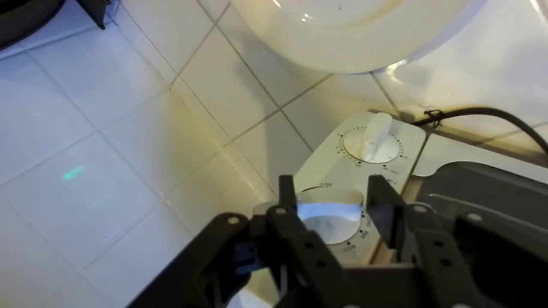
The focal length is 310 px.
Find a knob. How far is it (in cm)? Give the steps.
Position in the image: (371, 144)
Edges: (345, 148), (391, 135)
Span in the image = sqrt((391 - 345)**2 + (148 - 135)**2) = 48 px
Actual span ~ 3.6 cm
Distance from the camera = focal length * actual span / span in the image = 310 * 3.6 / 48 = 23.2 cm
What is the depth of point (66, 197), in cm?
34.3
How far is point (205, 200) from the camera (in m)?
0.438
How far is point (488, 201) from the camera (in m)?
0.209
